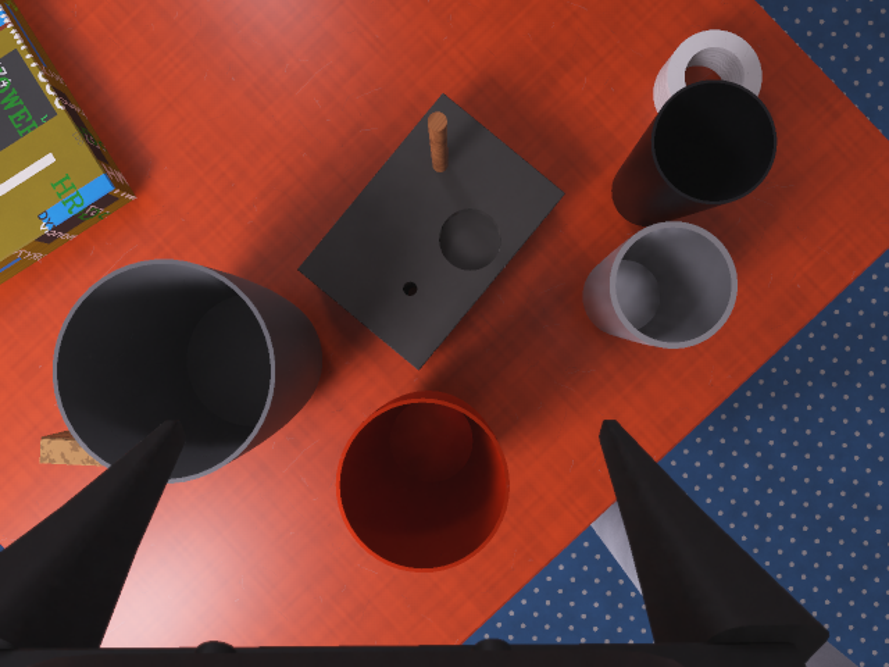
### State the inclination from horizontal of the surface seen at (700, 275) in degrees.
86

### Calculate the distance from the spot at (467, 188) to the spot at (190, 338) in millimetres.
177

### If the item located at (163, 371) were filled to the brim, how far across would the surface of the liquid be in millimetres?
85

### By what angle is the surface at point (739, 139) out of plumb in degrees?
5

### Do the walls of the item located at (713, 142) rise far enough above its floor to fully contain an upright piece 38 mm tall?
Yes.

